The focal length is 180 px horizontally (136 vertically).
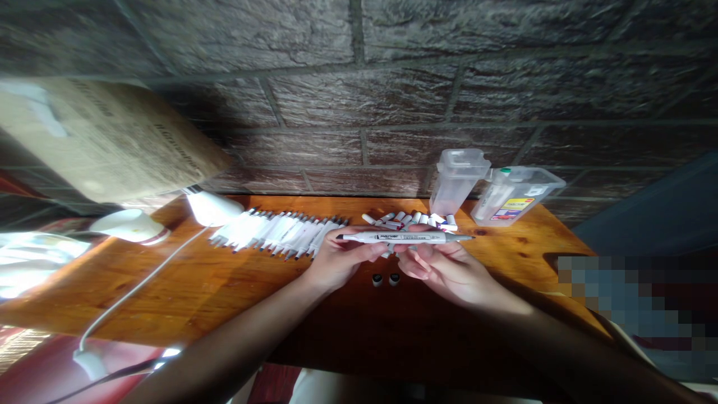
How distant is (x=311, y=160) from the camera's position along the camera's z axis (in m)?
0.414

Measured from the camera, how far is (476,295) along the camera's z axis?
17.6 centimetres

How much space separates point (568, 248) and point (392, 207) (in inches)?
13.00

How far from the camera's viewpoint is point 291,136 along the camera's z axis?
36.9 cm

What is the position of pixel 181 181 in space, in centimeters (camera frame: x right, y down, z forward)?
(-27.3, -4.4, 27.0)

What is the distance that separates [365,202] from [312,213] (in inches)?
5.42

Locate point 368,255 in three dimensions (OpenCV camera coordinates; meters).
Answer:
(0.005, 0.067, 0.174)

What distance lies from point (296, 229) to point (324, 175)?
0.618ft

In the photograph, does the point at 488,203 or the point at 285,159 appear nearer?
the point at 488,203

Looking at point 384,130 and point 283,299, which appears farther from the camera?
point 384,130

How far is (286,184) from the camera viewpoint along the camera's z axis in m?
0.489

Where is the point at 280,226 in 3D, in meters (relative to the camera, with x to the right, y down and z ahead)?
(-0.176, 0.066, 0.386)

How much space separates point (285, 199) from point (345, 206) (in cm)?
17.1

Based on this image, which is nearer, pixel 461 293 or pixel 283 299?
pixel 461 293

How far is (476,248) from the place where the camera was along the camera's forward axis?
32.9 cm

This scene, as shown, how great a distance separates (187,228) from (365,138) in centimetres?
48.4

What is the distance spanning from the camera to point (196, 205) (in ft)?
1.231

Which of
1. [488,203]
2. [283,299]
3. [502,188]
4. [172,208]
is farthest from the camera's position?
[172,208]

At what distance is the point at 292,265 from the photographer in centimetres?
31.7

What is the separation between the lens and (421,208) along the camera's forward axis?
427mm

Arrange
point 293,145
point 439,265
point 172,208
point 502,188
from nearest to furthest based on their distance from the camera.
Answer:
point 439,265 → point 502,188 → point 293,145 → point 172,208

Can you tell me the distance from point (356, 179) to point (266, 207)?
0.249m

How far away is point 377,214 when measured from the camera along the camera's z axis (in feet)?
1.363
